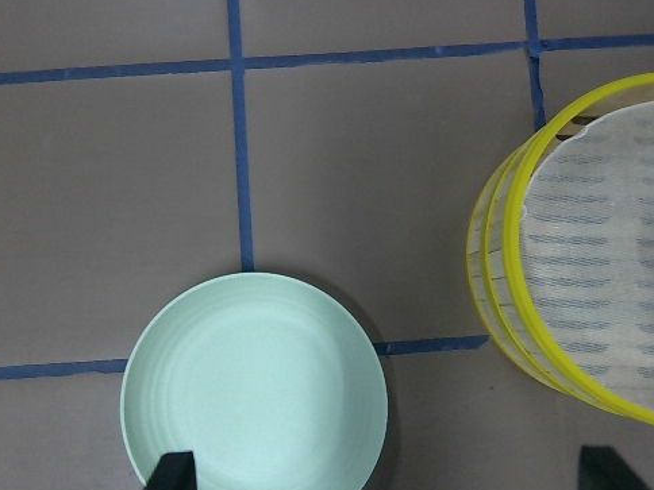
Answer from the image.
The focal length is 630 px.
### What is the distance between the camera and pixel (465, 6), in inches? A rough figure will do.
Seen from the camera, pixel (465, 6) lies at a depth of 21 in.

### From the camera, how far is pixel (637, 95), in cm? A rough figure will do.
From the lens, pixel (637, 95) is about 40 cm away.

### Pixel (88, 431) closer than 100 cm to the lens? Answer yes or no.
yes

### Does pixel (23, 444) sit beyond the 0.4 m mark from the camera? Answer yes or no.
yes

